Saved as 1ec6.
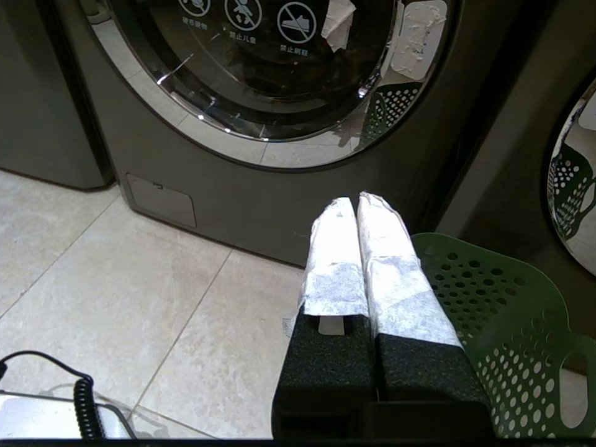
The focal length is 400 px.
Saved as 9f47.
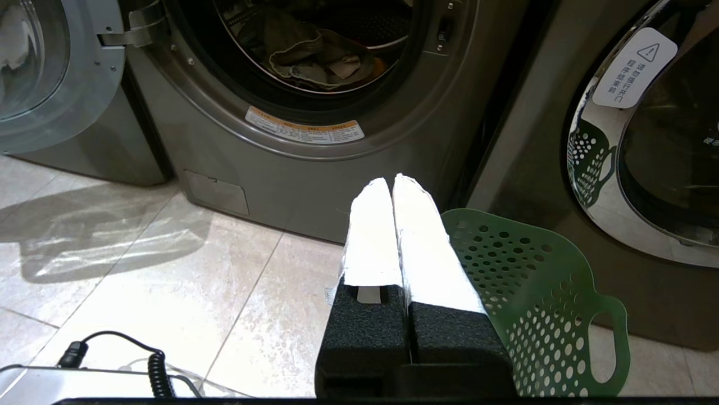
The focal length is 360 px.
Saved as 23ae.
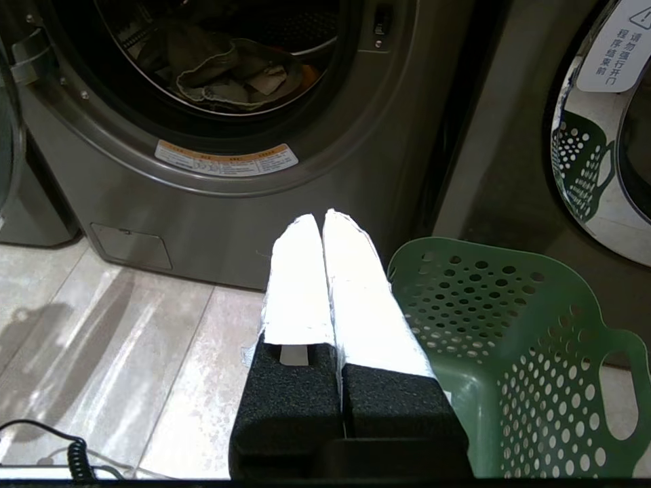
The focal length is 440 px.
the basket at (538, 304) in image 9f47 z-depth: 0.70 metres
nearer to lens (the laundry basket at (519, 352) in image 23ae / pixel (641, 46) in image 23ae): pixel (641, 46) in image 23ae
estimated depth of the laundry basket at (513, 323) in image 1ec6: 0.68 metres
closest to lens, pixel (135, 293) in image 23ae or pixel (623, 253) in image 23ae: pixel (623, 253) in image 23ae
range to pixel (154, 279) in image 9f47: 0.87 metres
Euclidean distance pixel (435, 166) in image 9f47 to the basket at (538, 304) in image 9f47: 0.34 metres
